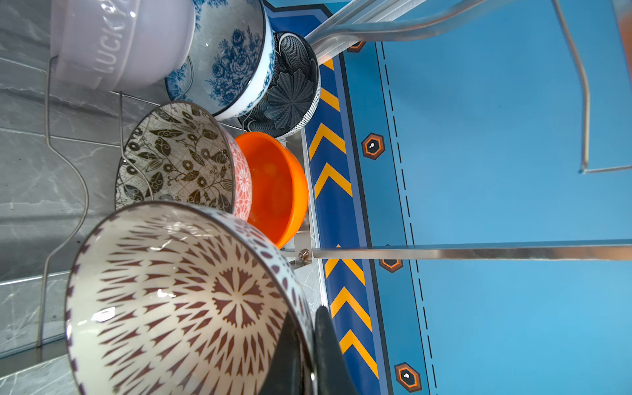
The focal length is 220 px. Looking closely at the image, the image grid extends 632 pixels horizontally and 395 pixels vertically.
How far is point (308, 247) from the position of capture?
0.953 feet

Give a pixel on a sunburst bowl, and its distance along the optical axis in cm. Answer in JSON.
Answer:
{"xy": [177, 294], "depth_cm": 12.9}

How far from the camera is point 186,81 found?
0.230 m

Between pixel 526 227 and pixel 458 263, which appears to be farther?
pixel 458 263

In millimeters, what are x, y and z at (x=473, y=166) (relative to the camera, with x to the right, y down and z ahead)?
(242, -36, 326)

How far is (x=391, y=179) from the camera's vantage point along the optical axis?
0.400m

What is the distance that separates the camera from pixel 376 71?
407 millimetres

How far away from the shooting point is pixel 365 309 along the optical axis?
1.447 feet

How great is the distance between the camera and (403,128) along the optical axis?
384 mm

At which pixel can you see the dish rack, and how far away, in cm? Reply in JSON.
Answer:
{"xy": [444, 254], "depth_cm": 19.9}

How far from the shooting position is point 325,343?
0.072 meters

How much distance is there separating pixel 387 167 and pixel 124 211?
0.384 meters

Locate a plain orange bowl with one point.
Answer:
(277,185)

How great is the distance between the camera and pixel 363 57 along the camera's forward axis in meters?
0.421

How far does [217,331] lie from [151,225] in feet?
0.231

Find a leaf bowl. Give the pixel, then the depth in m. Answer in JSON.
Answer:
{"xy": [177, 157], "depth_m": 0.195}

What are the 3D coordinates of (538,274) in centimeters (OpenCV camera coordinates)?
(30.1, 10.0, 29.0)

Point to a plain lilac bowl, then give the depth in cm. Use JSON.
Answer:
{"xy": [129, 41], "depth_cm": 12.1}

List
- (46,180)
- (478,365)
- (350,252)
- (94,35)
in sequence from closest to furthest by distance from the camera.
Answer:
(94,35), (46,180), (350,252), (478,365)

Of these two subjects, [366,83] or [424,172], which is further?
[366,83]

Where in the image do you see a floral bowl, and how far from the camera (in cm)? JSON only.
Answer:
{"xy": [233, 58], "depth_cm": 24.1}

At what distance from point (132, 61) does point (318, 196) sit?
1.301 ft

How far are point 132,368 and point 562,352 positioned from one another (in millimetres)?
457
